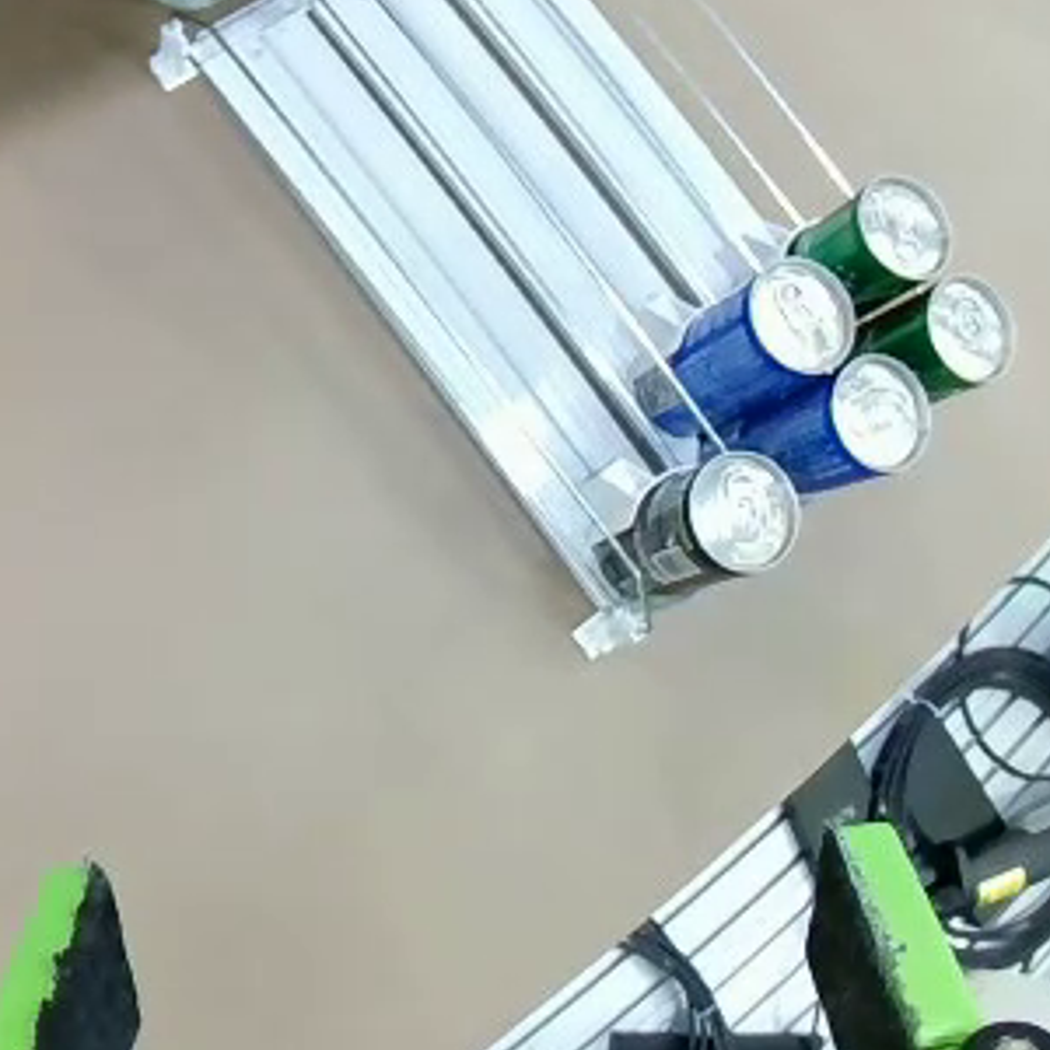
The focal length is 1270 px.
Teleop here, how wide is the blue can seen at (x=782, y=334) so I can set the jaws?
5.0 centimeters
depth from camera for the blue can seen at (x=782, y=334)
51.4 centimeters
